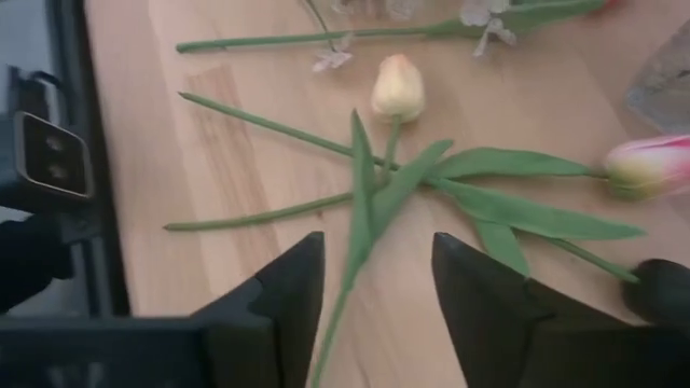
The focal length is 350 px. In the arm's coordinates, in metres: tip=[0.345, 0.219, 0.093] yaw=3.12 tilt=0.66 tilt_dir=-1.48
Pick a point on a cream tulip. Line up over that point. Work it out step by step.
Cream tulip: pixel (398, 87)
Spot straight below the gripper: (376, 275)
Offset right in the image ~ 0.015 m
Offset up in the image ~ 0.105 m
Image right, in the arm's axes = (cos(yaw), sin(yaw)) = (cos(3.12), sin(3.12)) = (-1.000, 0.022)
Image up, in the arm's axes = (-sin(yaw), cos(yaw)) = (-0.022, -1.000)
Move = offset right * image right + offset up * image up = 0.015 * (-1.000, 0.022) + 0.105 * (-0.022, -1.000) = (-0.017, -0.105) m
New position = tip + move = (0.345, 0.219) + (-0.017, -0.105) = (0.328, 0.114) m
Length of the move = sqrt((-0.017)**2 + (-0.105)**2) = 0.106 m
Lined up already (within 0.02 m)? 0.106 >= 0.02, so no
